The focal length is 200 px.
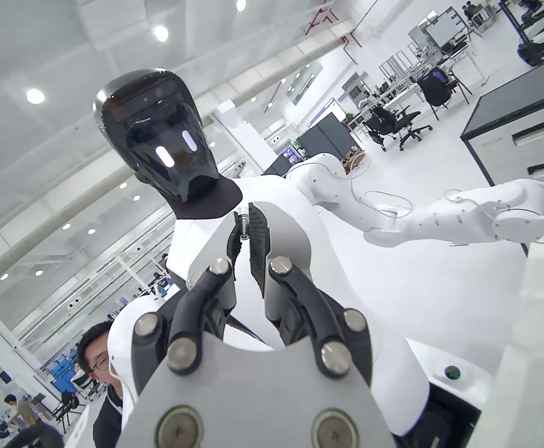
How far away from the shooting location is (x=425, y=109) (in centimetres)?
308.6

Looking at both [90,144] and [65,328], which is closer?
[90,144]

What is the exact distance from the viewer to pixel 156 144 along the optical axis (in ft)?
1.089

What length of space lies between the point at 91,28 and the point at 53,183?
2.751 m

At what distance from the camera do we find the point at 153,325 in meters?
0.068

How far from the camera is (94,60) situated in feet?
8.939

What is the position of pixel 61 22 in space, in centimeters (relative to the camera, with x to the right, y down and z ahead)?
(-231.3, -228.9, 210.0)

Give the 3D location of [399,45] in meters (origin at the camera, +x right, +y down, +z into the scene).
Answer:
(2.810, -3.451, 3.741)

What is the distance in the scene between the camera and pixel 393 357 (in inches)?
15.59

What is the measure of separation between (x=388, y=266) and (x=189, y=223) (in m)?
1.787

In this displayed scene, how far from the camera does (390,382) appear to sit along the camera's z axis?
1.231 ft

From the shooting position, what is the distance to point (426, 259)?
140.8cm

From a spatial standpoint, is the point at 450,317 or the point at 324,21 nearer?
the point at 450,317

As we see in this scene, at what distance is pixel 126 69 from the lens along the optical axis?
3131mm

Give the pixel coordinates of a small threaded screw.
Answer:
[243,223]

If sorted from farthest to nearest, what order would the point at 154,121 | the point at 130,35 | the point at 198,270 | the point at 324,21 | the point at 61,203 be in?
the point at 324,21 > the point at 61,203 > the point at 130,35 > the point at 154,121 > the point at 198,270

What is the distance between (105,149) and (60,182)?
0.999 metres

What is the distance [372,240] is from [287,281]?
1.945ft
